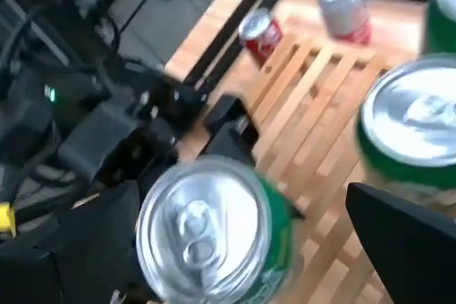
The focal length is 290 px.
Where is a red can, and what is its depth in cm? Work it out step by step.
Position in the image: (259, 28)
Edges: (245, 47), (277, 21)
Size in the image = √((277 - 245)² + (47 - 21)²) = 41 px
Physical size ≈ 6.2 cm
Distance from the camera = focal length × physical size / size in the image = 290 × 6.2 / 41 = 43.9 cm
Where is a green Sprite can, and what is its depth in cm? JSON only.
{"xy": [430, 124], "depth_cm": 12.9}
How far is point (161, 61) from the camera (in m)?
2.168
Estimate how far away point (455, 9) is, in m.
0.145
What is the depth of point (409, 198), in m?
0.160
